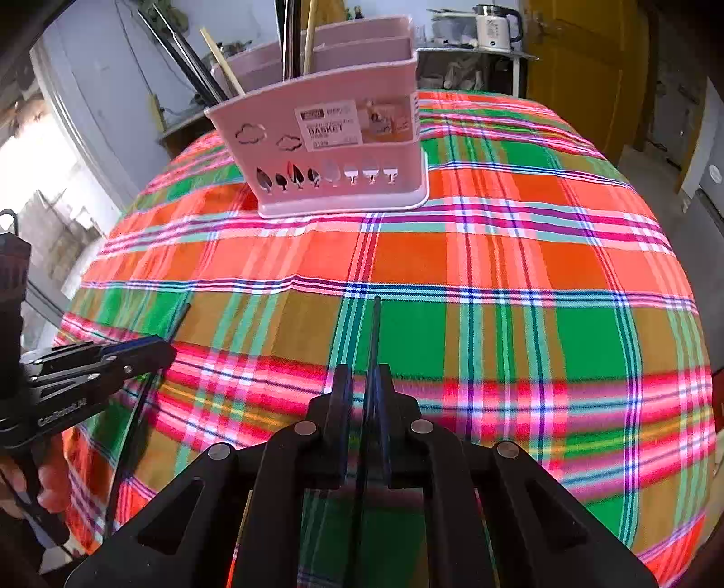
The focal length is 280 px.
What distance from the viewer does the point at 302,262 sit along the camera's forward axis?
0.184 metres

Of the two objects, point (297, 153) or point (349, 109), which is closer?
point (349, 109)

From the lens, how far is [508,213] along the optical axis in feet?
0.567

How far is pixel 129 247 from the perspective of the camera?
0.877ft

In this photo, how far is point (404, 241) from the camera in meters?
0.177

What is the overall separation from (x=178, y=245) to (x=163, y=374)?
13.7 cm

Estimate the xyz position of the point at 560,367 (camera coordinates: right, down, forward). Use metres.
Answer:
(0.101, 0.032, 0.112)

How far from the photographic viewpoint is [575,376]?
0.107 m

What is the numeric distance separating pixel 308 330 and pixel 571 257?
0.570 ft

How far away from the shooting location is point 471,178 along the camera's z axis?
201 millimetres

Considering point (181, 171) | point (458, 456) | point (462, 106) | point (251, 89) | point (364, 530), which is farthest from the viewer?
point (181, 171)

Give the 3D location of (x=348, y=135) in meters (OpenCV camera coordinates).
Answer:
(-0.008, -0.108, 0.154)

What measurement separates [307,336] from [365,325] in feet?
0.110

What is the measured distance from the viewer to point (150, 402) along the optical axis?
0.484 feet

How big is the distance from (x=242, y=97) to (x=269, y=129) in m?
0.032

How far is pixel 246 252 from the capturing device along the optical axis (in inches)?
7.96

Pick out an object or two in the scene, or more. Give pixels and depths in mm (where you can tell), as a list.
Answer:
- black chopstick (375,334): 143 mm
- kettle (495,20)

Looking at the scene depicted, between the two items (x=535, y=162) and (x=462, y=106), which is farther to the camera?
(x=462, y=106)
